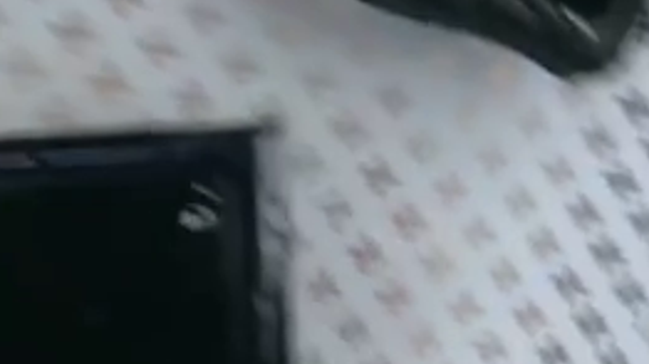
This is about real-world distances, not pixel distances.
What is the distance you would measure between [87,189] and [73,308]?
0.063 feet

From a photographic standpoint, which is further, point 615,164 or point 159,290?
point 615,164

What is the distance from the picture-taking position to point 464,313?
172 mm

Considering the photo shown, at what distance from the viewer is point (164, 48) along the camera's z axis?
0.494 ft

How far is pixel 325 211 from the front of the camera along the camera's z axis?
0.16 metres

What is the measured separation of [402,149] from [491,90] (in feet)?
0.07

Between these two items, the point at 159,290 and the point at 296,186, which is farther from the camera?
the point at 296,186

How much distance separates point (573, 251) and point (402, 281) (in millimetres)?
40

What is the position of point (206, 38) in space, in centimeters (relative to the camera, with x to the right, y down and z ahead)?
(-2.3, -2.7, 15.3)

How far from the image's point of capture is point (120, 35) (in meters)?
0.15

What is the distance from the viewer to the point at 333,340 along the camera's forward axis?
0.533ft

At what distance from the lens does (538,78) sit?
0.578 feet

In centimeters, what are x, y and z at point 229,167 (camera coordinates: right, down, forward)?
(-1.6, -0.2, 13.4)

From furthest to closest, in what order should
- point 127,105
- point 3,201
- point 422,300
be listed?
point 422,300 → point 127,105 → point 3,201

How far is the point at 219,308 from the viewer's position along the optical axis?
13.1 cm

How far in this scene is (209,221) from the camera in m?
0.13

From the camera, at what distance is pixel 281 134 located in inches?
6.23

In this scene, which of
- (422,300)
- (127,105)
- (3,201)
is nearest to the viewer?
(3,201)

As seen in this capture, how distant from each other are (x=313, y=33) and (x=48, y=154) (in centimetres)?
5.9

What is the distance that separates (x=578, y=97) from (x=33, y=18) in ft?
0.37

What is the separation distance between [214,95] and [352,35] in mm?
30

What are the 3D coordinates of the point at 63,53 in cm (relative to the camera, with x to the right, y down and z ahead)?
(-4.8, -2.3, 14.4)

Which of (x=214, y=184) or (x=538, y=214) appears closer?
(x=214, y=184)
